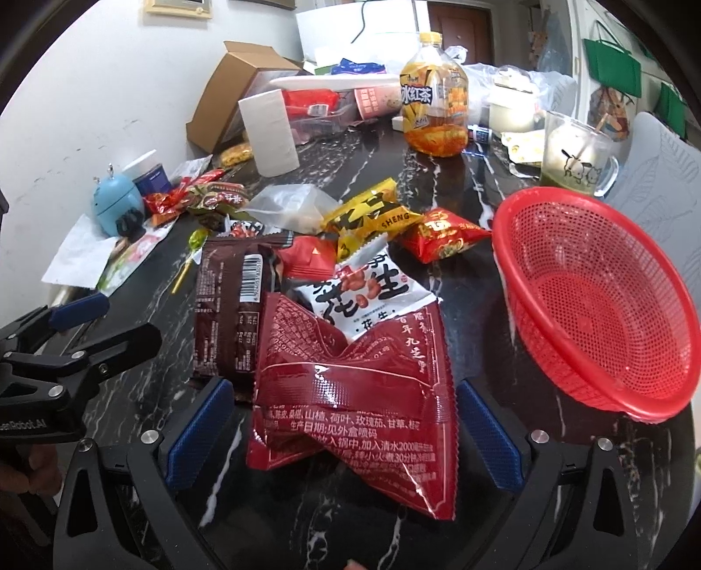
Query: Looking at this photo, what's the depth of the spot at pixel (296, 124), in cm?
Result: About 43.8 centimetres.
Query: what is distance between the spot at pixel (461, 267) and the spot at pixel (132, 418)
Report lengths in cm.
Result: About 26.8 centimetres.
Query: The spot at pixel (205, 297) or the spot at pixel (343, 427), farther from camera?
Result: The spot at pixel (205, 297).
